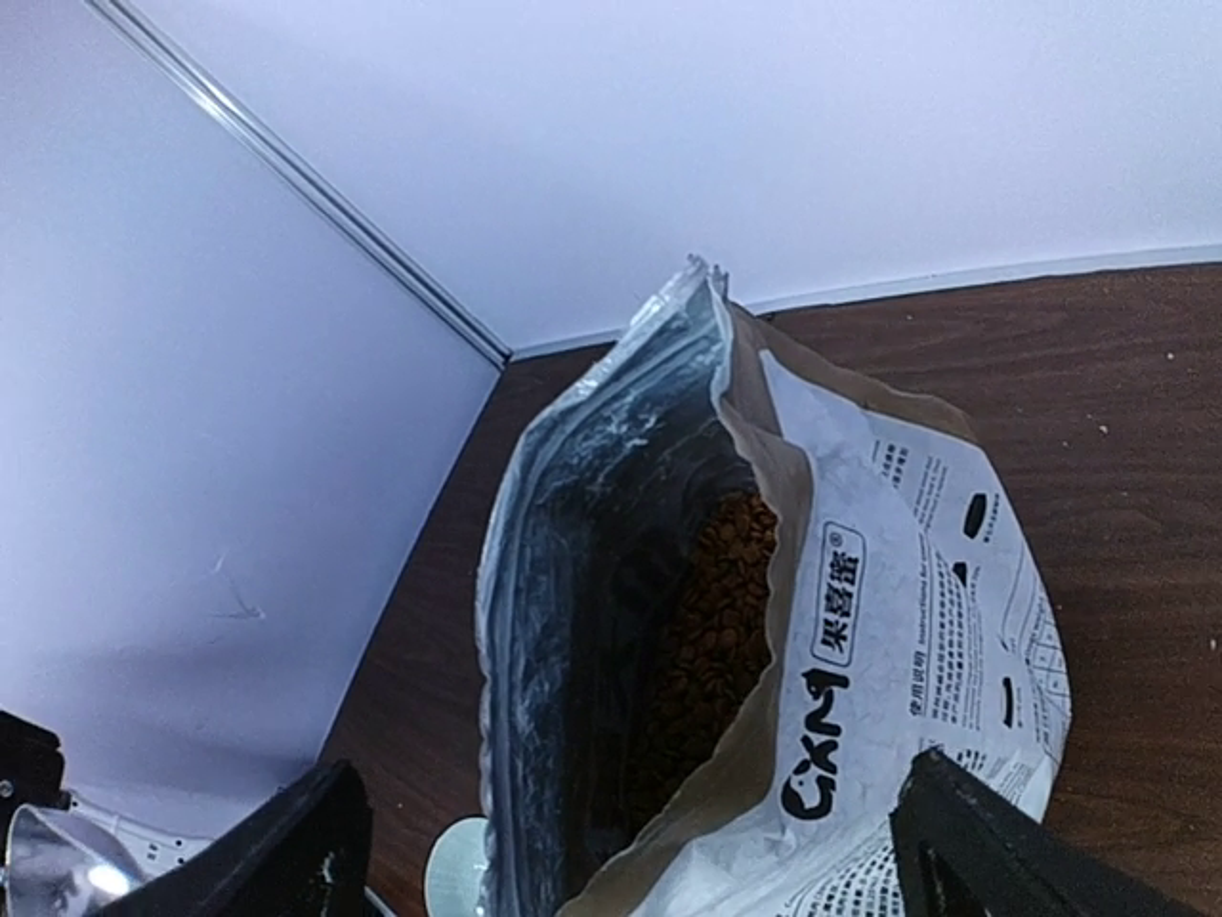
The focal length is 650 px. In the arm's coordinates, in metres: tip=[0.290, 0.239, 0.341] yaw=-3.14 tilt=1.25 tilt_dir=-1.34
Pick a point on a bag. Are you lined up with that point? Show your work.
Bag: at (913, 640)
Spot straight below the gripper: (808, 846)
Error right in the picture ≈ 0.034 m
Error up in the picture ≈ 0.055 m
Picture right, in the arm's axes = (cos(yaw), sin(yaw)) = (cos(-3.14), sin(-3.14)) = (-1.000, -0.002)
Picture up, in the arm's axes = (-sin(yaw), cos(yaw)) = (0.002, -1.000)
Move = error right · picture right + error up · picture up = 0.034 · (-1.000, -0.002) + 0.055 · (0.002, -1.000) = (-0.034, -0.055) m
Goal = tip + move = (0.290, 0.239) + (-0.034, -0.055) = (0.256, 0.184) m
Distance to move = √((-0.034)² + (-0.055)²) = 0.065 m
Lined up (within 0.02 m)? 0.065 ≥ 0.02, so no
